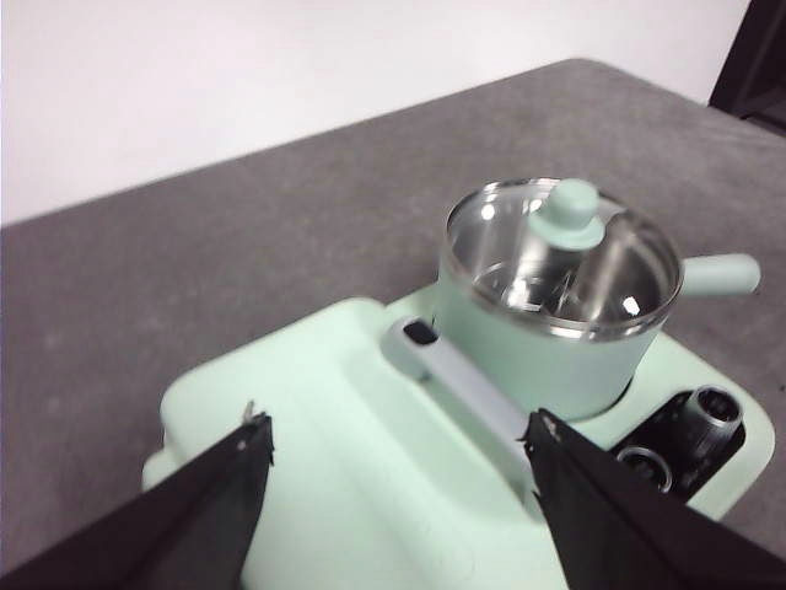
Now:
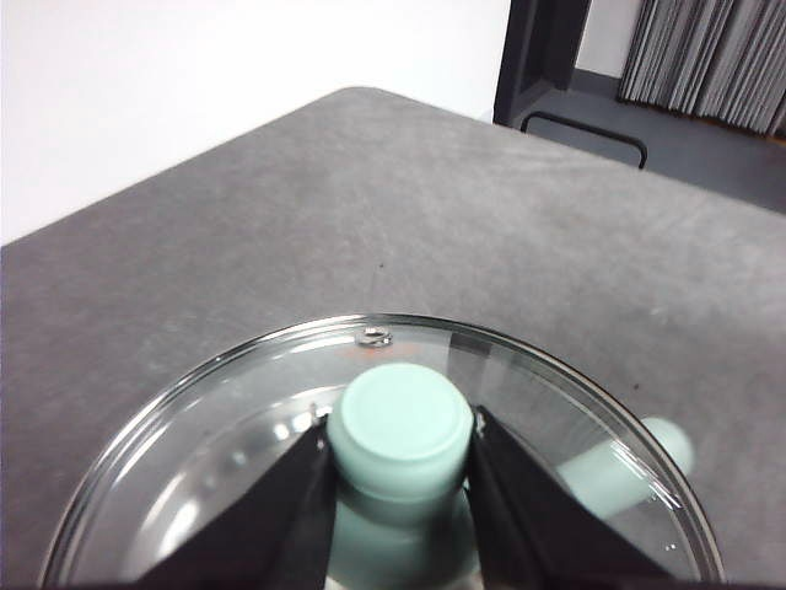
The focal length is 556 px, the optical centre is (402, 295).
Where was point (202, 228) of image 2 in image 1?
[452, 139]
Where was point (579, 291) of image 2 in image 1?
[732, 229]
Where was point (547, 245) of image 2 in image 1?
[716, 194]
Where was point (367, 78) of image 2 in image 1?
[593, 52]
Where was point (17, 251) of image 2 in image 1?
[340, 134]
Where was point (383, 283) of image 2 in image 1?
hidden
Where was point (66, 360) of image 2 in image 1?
[368, 196]
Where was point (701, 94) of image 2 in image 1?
out of view
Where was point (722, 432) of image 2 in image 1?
out of view
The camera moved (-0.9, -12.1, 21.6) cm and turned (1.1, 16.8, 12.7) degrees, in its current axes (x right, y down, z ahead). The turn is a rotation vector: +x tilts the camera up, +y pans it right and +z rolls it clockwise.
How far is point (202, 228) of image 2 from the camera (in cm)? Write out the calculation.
Match in image 1: (452, 139)
Lens distortion: small
With the camera's turn undone = (452, 139) rotated by (-1.1, -16.8, -12.7) degrees = (253, 158)
Disparity in y = 158 - 228 = -70 px
Pixels from centre = 158 - 295 = -137 px
Depth = (focal length * move down - pixels from centre * move ahead) / disparity = (556 * (-12.1) - (-137) * 21.6) / (-70) = (-6727.6 - (-2959.2)) / (-70) = -3768.4 / (-70) = 53.8 cm
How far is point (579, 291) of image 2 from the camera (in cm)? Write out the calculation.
Match in image 1: (732, 229)
Lens distortion: small
With the camera's turn undone = (732, 229) rotated by (-1.1, -16.8, -12.7) degrees = (522, 200)
Disparity in y = 200 - 291 = -91 px
Pixels from centre = 200 - 295 = -95 px
Depth = (focal length * move down - pixels from centre * move ahead) / disparity = (556 * (-12.1) - (-95) * 21.6) / (-91) = (-6727.6 - (-2052)) / (-91) = -4675.6 / (-91) = 51.4 cm
